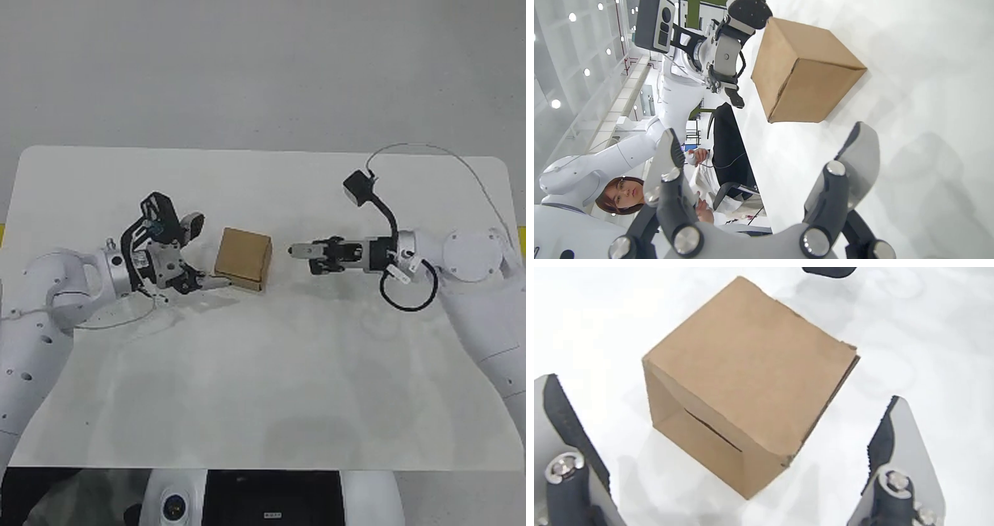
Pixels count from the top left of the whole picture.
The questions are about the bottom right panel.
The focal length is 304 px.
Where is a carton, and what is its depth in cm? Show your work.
Position in the image: (749, 385)
Edges: (678, 327), (811, 432)
Size in the image = √((811 - 678)² + (432 - 327)²) = 169 px
True size ≈ 8.0 cm
Distance = focal length · true size / size in the image = 304 · 8.0 / 169 = 14.4 cm
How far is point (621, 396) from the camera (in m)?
0.211
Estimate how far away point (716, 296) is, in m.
0.163
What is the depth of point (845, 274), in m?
0.220
